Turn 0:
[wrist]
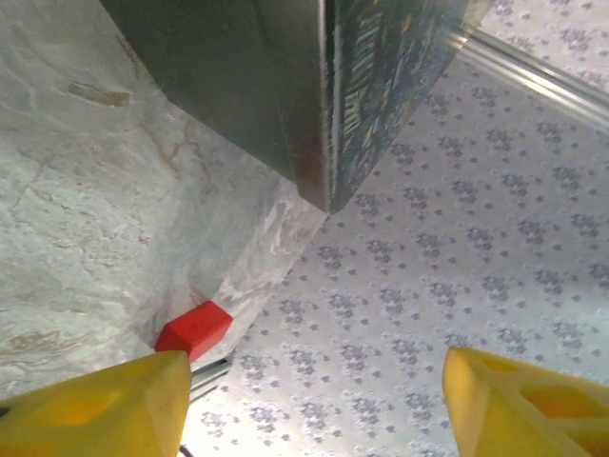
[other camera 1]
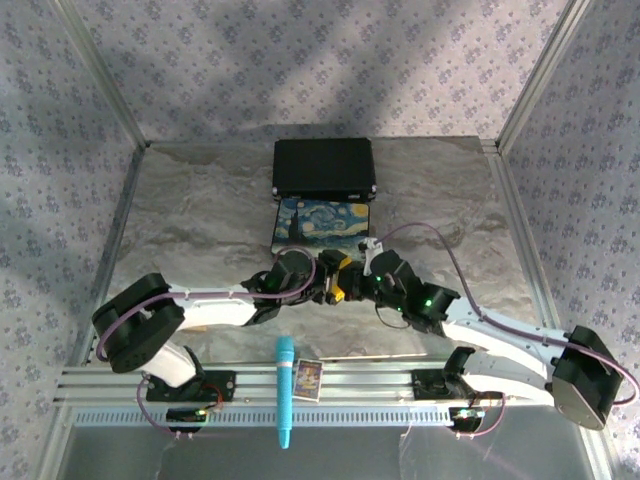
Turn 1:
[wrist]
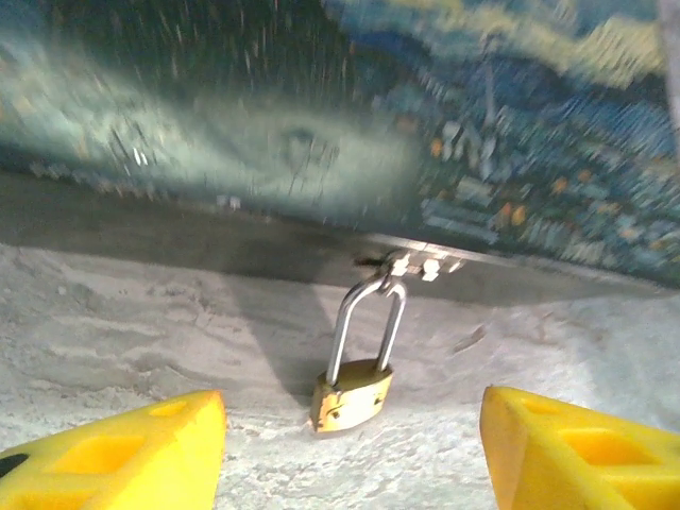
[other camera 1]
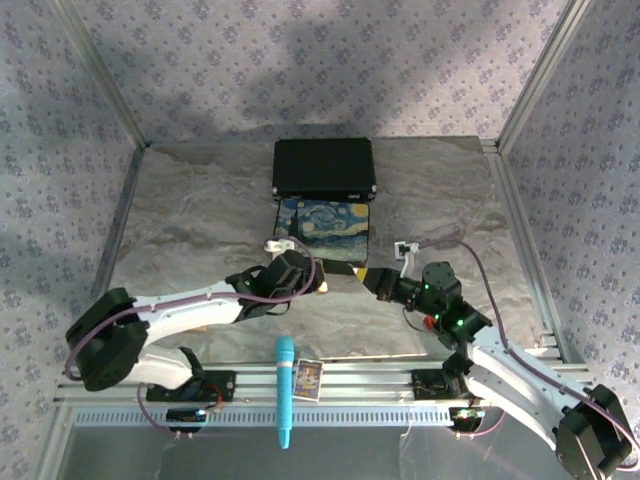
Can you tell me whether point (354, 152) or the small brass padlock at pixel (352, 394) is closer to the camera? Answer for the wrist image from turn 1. point (354, 152)
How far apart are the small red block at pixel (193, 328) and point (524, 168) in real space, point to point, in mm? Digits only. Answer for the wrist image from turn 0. 618
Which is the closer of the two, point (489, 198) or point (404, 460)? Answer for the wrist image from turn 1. point (489, 198)
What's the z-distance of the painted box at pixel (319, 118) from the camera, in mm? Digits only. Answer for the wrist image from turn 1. 96
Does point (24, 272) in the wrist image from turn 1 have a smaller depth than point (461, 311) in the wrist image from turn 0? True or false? True
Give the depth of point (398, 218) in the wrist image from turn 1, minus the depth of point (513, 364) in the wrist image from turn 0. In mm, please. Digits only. 24
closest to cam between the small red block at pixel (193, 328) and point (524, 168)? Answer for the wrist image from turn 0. small red block at pixel (193, 328)
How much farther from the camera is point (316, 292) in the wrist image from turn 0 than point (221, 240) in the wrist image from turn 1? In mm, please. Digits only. 542
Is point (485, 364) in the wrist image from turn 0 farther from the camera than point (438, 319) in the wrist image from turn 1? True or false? False
